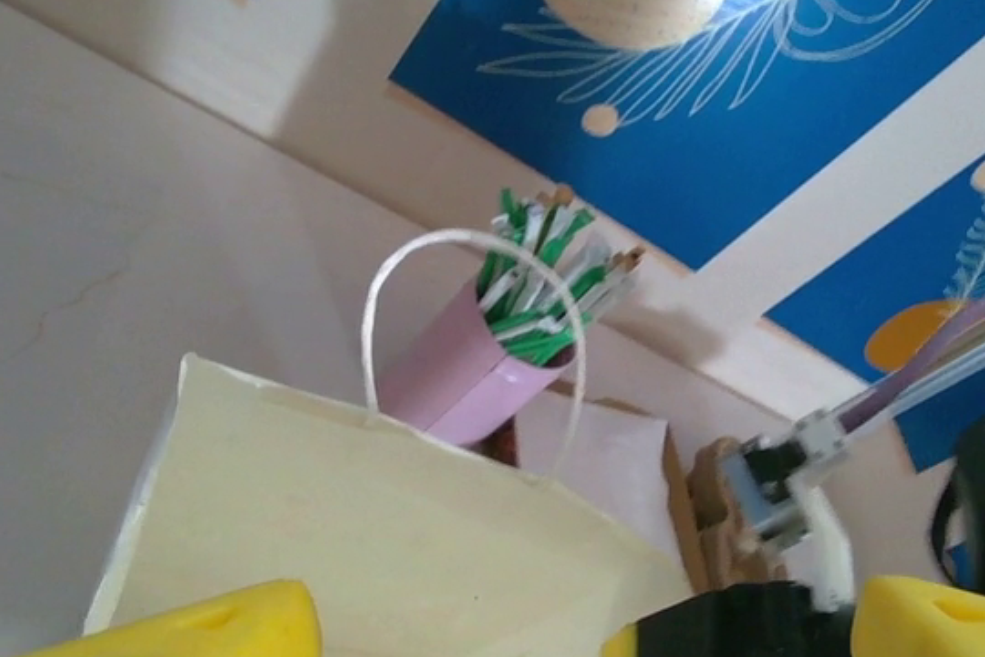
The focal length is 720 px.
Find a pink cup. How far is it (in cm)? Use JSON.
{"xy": [453, 385], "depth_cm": 55.3}
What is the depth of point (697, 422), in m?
0.936
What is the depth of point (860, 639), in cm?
9.2
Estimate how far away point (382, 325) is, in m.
0.671
